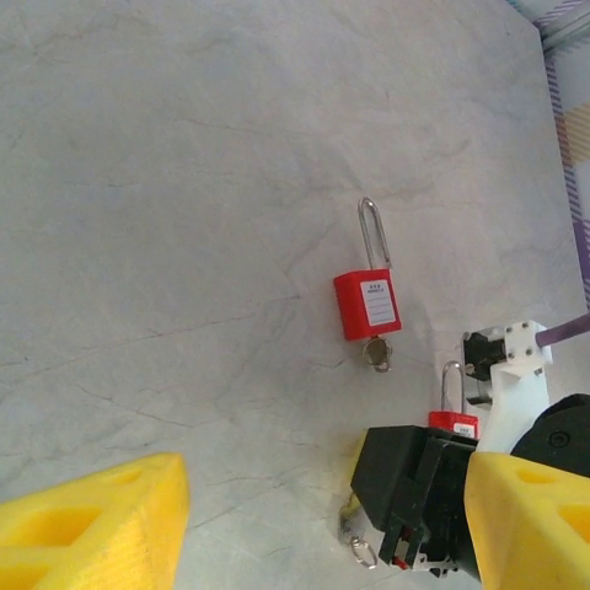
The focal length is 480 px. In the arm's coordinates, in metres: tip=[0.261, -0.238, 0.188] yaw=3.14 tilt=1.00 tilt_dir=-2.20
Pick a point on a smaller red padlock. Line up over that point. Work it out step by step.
Smaller red padlock: at (364, 291)
Where the gripper would land: (68, 460)
Gap right in the image ≈ 0.163 m
Gap up in the image ≈ 0.105 m
Image right, in the arm's axes = (cos(yaw), sin(yaw)) = (cos(3.14), sin(3.14)) = (-1.000, 0.002)
Image up, in the arm's axes = (-sin(yaw), cos(yaw)) = (-0.002, -1.000)
Move = gap right × image right + gap up × image up = 0.163 × (-1.000, 0.002) + 0.105 × (-0.002, -1.000) = (-0.163, -0.105) m
New position = tip + move = (0.261, -0.238) + (-0.163, -0.105) = (0.098, -0.343) m
Length of the move = √((-0.163)² + (-0.105)²) = 0.194 m
Lined up already (within 0.02 m)? 0.194 ≥ 0.02, so no
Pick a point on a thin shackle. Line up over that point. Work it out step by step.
Thin shackle: at (364, 203)
Where the gripper would land: (68, 460)
Gap right in the image ≈ 0.182 m
Gap up in the image ≈ 0.183 m
Image right, in the arm's axes = (cos(yaw), sin(yaw)) = (cos(3.14), sin(3.14)) = (-1.000, 0.002)
Image up, in the arm's axes = (-sin(yaw), cos(yaw)) = (-0.002, -1.000)
Move = gap right × image right + gap up × image up = 0.182 × (-1.000, 0.002) + 0.183 × (-0.002, -1.000) = (-0.182, -0.183) m
New position = tip + move = (0.261, -0.238) + (-0.182, -0.183) = (0.079, -0.421) m
Length of the move = √((-0.182)² + (-0.183)²) = 0.258 m
Lined up already (within 0.02 m)? 0.258 ≥ 0.02, so no
